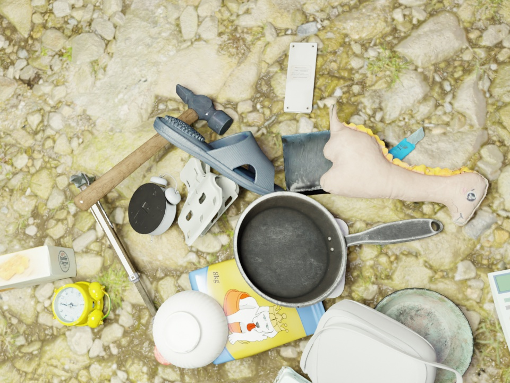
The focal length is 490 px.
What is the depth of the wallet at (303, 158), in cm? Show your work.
Edge pixels: (307, 132), (307, 195)
True size parallel to the image plane ~ 11.1 cm
Size in the image = 195 - 132 = 63 px
Depth = focal length * true size / size in the image = 490 * 11.1 / 63 = 86.3 cm
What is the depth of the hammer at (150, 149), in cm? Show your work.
Edge pixels: (191, 90), (82, 209)
True size parallel to the image plane ~ 28.7 cm
Size in the image = sqrt((191 - 82)**2 + (209 - 90)**2) = 161 px
Depth = focal length * true size / size in the image = 490 * 28.7 / 161 = 87.3 cm
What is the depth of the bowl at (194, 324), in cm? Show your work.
Edge pixels: (190, 290), (190, 368)
True size parallel to the image plane ~ 11.8 cm
Size in the image = 368 - 290 = 78 px
Depth = focal length * true size / size in the image = 490 * 11.8 / 78 = 74.1 cm
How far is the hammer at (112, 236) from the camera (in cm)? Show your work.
Edge pixels: (72, 175), (155, 313)
True size parallel to the image plane ~ 29.0 cm
Size in the image = sqrt((155 - 72)**2 + (313 - 175)**2) = 161 px
Depth = focal length * true size / size in the image = 490 * 29.0 / 161 = 88.3 cm
